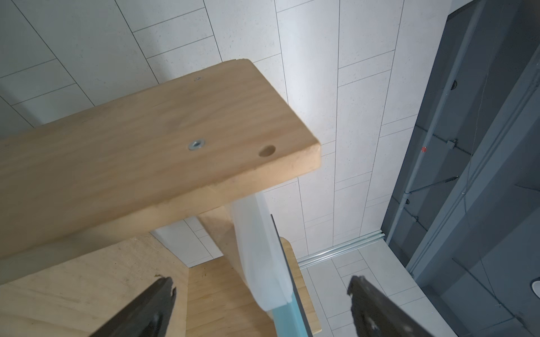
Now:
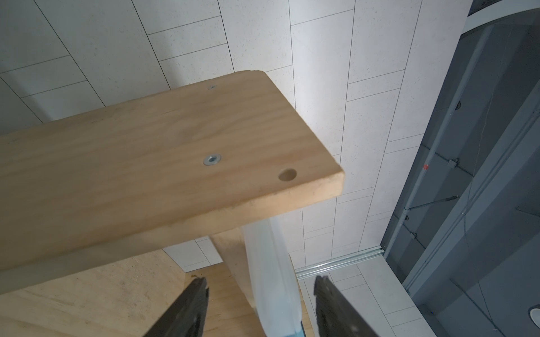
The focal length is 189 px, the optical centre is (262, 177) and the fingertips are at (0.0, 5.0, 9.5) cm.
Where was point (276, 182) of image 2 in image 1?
[255, 158]
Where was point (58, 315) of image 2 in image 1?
[65, 312]
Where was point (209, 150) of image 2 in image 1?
[194, 136]
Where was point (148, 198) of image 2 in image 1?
[136, 184]
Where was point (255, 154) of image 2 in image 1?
[237, 136]
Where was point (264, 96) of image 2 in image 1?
[248, 82]
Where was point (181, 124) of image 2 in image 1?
[169, 115]
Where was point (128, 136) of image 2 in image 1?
[118, 130]
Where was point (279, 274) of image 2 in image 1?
[268, 250]
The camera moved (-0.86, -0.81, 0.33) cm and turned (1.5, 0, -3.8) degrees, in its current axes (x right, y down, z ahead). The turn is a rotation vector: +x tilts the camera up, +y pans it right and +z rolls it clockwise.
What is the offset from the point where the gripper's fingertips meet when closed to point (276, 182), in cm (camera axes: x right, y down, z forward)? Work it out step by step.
Same point in image 1: (255, 158)
Lens distortion: small
Without the rotation = (255, 158) rotated by (-1.5, 0, 3.8) degrees = (256, 163)
Shift in x = 256 - 276 = -20 px
Pixels from centre = 256 - 262 = -6 px
Depth = (focal length * move right - pixels from centre * move ahead) / shift = (189 * (-0.86) - (-6) * 0.33) / (-20) = (-162.54 - (-1.98)) / (-20) = -160.56 / (-20) = 8.0 cm
Right of the camera = (x - centre x) * depth / focal length = (276 - 262) * 8.0 / 189 = 0.6 cm
Down from the camera = (y - centre y) * depth / focal length = (182 - 177) * 8.0 / 189 = 0.2 cm
From the fingertips = (right, down, depth) - fingertips = (0.6, 0.2, 8.0) - (0.0, 5.0, 9.5) = (0.6, -4.8, -1.5) cm
Would the fingertips close on that exact spot? no
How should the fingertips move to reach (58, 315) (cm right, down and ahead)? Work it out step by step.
Same point in image 1: (65, 312)
Lens distortion: small
Without the rotation = (65, 312) rotated by (-1.5, 0, 3.8) degrees = (53, 306)
Shift in y = 306 - 315 = -9 px, too small to triangulate
Depth by eye ~ 19.2 cm
Right of the camera ~ -20.8 cm
Down from the camera ~ 13.2 cm
From the fingertips = (right, down, depth) - fingertips = (-20.8, 13.2, 19.2) - (0.0, 5.0, 9.5) = (-20.8, 8.2, 9.7) cm
Would the fingertips close on that exact spot? no
